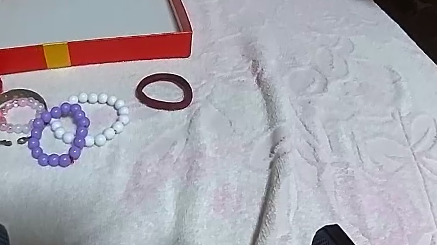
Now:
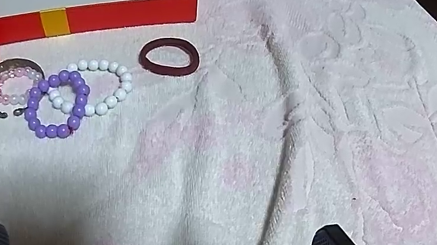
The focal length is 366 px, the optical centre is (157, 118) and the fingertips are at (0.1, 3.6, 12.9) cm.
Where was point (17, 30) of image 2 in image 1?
[21, 61]
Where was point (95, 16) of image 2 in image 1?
[95, 50]
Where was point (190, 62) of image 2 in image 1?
[184, 97]
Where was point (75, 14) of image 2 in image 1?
[76, 48]
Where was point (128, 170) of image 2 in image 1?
[124, 198]
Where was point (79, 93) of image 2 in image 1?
[80, 125]
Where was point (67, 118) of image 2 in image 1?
[69, 148]
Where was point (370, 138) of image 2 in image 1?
[352, 169]
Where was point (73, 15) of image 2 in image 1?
[74, 49]
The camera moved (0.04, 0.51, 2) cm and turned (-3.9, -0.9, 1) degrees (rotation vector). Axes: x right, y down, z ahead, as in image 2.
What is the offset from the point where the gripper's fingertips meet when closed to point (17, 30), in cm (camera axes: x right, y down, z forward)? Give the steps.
Match in image 1: (21, 61)
Lens distortion: too large to triangulate
Estimated depth: about 32.5 cm
Right of the camera: about -13.4 cm
Down from the camera: about -8.4 cm
From the fingertips = (right, down, depth) - fingertips = (-13.4, -8.4, 32.5) - (0.1, 3.6, 12.9) = (-13.5, -12.0, 19.6) cm
Is that point where the fingertips would close? no
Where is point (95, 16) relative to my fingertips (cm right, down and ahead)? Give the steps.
Match in image 1: (95, 50)
Lens distortion: small
Corrected for the turn = (95, 50) rotated by (3.9, 0.9, -1) degrees = (99, 25)
Parallax in y = 25 - 16 = 9 px, too small to triangulate
Estimated depth: about 32.9 cm
Right of the camera: about -5.8 cm
Down from the camera: about -9.6 cm
From the fingertips = (right, down, depth) - fingertips = (-5.8, -9.6, 32.9) - (0.1, 3.6, 12.9) = (-5.9, -13.2, 20.0) cm
Is that point where the fingertips would close? no
